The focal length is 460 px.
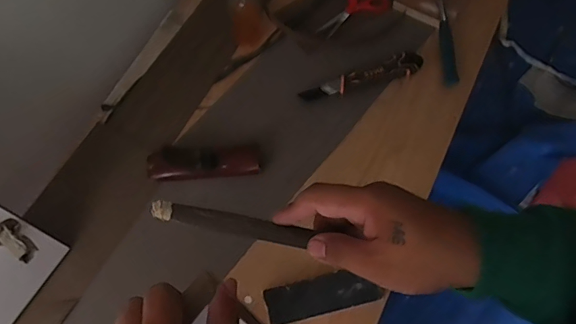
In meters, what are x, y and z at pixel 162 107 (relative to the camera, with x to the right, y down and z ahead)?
(-0.238, -0.104, 0.873)

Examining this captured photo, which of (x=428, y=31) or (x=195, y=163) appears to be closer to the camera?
(x=195, y=163)

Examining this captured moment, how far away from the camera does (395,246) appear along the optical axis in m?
0.309

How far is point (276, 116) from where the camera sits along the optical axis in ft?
2.759

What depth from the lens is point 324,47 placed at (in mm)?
903

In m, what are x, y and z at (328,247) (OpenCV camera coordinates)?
(0.030, 0.063, 0.345)

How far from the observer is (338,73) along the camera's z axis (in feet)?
2.909

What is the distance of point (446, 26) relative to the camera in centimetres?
90.6

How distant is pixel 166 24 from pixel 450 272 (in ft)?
2.637

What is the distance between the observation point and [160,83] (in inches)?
35.08

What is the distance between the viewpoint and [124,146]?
2.711 ft

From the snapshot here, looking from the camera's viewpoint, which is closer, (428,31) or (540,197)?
(428,31)

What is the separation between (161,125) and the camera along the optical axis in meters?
0.855

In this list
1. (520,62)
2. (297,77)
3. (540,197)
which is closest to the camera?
(297,77)

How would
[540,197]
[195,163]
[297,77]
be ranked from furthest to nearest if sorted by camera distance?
[540,197] > [297,77] > [195,163]

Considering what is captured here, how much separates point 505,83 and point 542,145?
228 millimetres

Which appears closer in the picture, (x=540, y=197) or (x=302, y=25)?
(x=302, y=25)

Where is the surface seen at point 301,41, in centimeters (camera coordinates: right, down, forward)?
(2.7, -23.6, 91.0)

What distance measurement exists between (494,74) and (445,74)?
2.404ft

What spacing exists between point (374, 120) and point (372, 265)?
56.3cm

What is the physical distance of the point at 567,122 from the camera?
55.58 inches

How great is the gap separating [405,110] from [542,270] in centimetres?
57.0

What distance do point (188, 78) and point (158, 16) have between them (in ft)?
0.485
